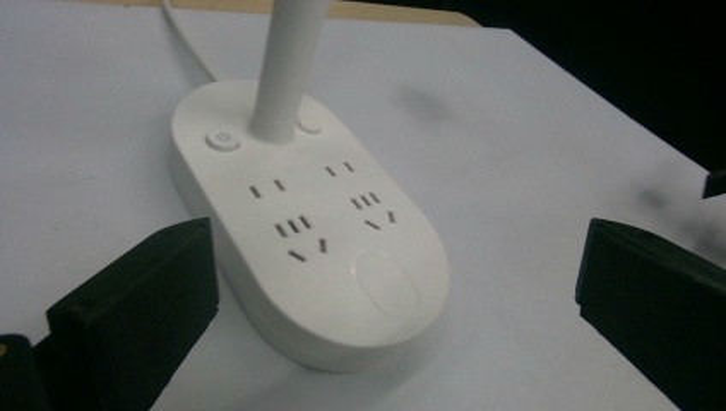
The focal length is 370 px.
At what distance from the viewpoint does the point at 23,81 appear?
20.6 cm

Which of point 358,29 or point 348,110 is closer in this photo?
point 348,110

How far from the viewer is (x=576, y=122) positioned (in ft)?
1.510

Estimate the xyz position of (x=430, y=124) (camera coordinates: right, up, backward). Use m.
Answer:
(0.060, 0.073, -0.333)

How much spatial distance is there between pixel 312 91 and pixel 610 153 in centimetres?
36.0

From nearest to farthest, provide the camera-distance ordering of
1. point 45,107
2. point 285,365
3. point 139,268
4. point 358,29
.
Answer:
point 139,268
point 285,365
point 45,107
point 358,29

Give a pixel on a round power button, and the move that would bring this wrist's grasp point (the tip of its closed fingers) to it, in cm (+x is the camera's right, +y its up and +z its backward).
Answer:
(223, 139), offset (-7.9, 4.0, -7.0)

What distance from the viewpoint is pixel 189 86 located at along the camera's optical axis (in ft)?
0.824

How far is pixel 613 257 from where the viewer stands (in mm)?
77

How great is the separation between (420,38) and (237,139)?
13.77 inches

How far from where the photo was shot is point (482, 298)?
22.1 cm

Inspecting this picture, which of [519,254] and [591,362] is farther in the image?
[519,254]

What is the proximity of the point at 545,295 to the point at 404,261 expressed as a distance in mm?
123

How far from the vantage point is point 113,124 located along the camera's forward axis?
0.684 feet

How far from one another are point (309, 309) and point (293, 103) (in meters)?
0.099

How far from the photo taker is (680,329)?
0.066m

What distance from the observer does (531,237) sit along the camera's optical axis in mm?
277

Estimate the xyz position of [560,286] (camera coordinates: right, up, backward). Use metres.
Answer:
(0.135, -0.055, -0.253)
